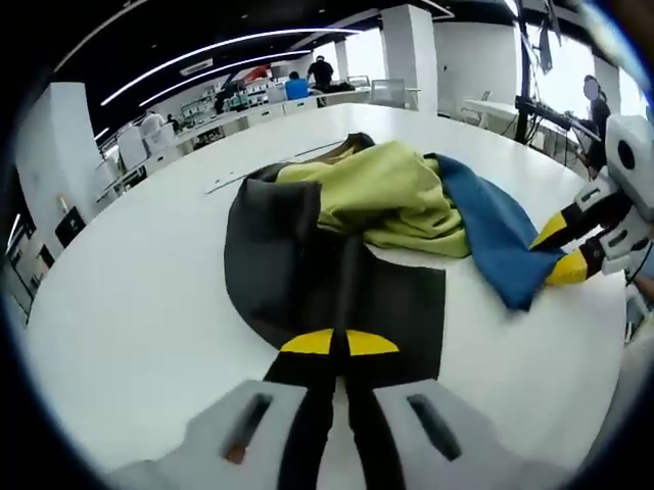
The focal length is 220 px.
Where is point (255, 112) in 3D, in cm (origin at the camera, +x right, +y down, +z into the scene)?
(-81.8, -129.4, 180.0)

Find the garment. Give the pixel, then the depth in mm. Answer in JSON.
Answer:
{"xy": [393, 199], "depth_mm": 154}

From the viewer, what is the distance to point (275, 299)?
0.13m

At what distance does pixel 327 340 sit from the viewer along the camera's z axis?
0.323 feet

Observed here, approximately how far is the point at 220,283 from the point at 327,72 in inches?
191.03

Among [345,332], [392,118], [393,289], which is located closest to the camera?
[345,332]

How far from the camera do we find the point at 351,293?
0.13 m

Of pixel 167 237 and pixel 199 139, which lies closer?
pixel 167 237

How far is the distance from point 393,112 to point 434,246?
0.70m

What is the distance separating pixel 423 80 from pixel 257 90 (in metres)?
4.12

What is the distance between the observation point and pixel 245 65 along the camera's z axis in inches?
171.48

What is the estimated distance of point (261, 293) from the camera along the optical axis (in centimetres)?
13.7

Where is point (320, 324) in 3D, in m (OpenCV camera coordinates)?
(-0.010, 0.050, 0.123)

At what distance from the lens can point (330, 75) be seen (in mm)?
3560

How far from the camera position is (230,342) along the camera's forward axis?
12.7cm

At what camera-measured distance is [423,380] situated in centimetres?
6.2

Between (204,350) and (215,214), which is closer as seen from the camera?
(204,350)

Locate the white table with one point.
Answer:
(133, 306)

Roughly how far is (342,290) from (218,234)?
6.85 inches
